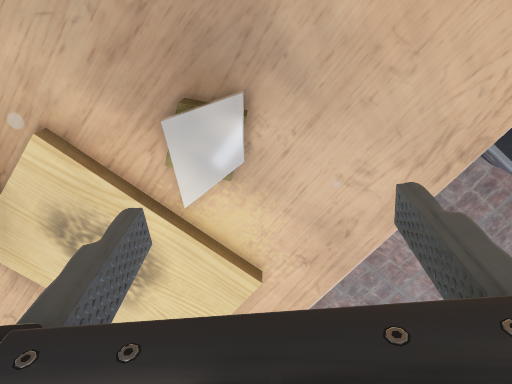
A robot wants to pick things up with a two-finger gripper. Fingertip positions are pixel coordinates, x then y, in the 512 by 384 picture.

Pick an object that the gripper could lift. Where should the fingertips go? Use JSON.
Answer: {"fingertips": [[164, 153], [260, 137]]}

